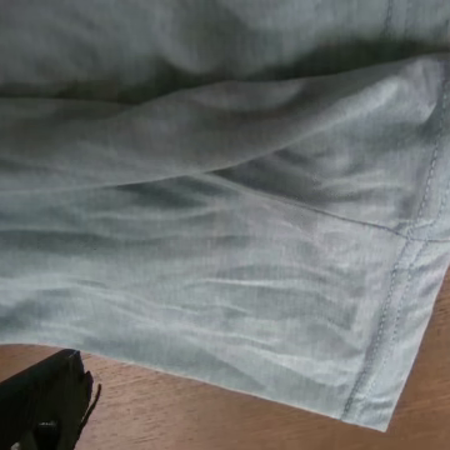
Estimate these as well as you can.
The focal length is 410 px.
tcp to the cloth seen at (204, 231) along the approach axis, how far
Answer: About 8 cm, forward only.
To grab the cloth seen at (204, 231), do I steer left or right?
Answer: Left!
